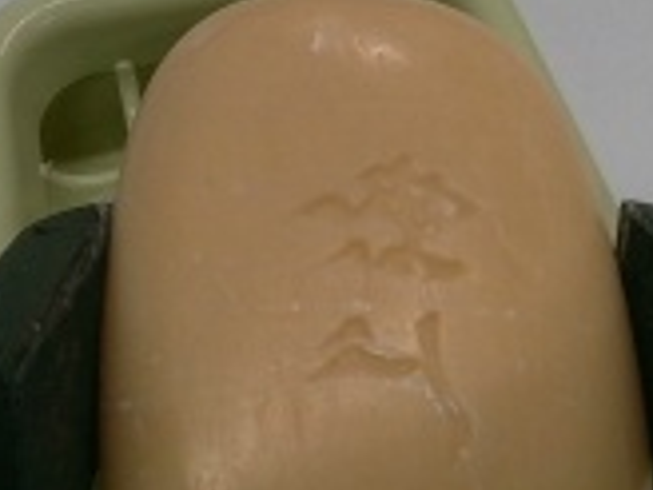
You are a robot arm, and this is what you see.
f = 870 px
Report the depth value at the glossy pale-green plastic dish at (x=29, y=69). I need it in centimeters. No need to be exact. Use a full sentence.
The glossy pale-green plastic dish at (x=29, y=69) lies at roughly 13 cm from the camera.

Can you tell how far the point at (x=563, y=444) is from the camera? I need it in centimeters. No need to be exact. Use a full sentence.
From the viewpoint of this photo, the point at (x=563, y=444) is 8 cm away.

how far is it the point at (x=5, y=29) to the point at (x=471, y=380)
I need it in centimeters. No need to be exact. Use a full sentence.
Taking depth into account, the point at (x=5, y=29) and the point at (x=471, y=380) are 9 cm apart.

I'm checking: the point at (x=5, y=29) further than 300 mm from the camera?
no

